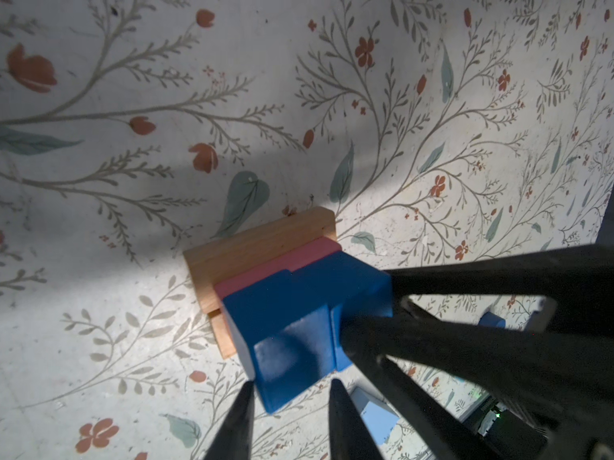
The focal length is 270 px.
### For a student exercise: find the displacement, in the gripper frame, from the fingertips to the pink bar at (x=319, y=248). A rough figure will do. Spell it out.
One centimetre to the right; three centimetres up; five centimetres forward

